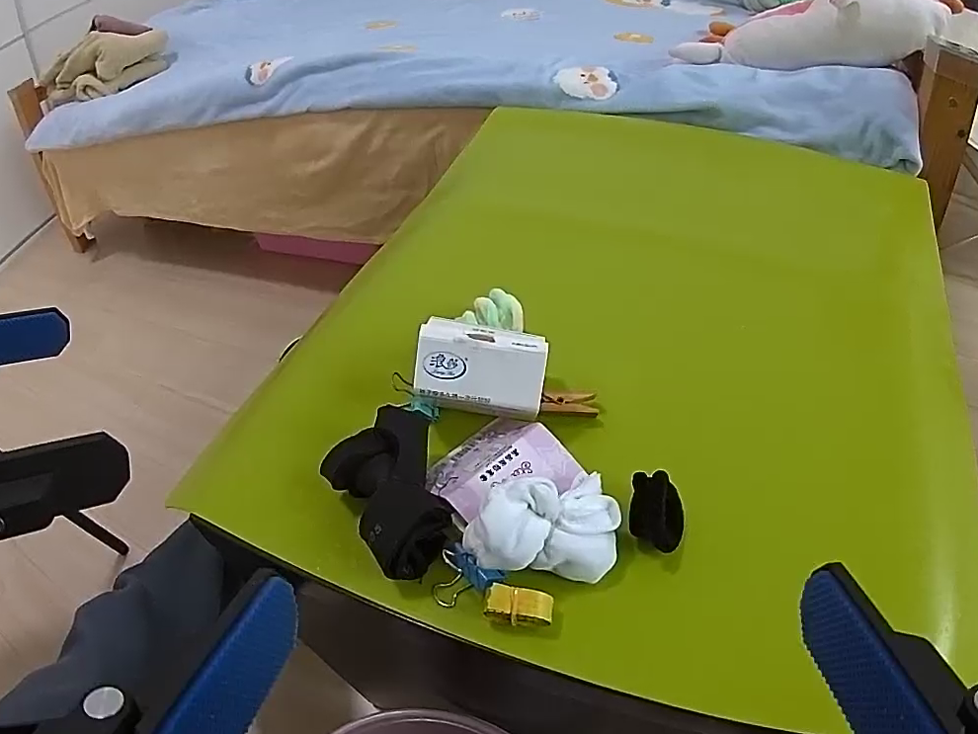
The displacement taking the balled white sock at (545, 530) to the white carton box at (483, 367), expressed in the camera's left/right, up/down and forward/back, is 3.1 cm to the left, 7.0 cm up and 5.1 cm forward.
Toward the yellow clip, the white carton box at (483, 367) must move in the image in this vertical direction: down.
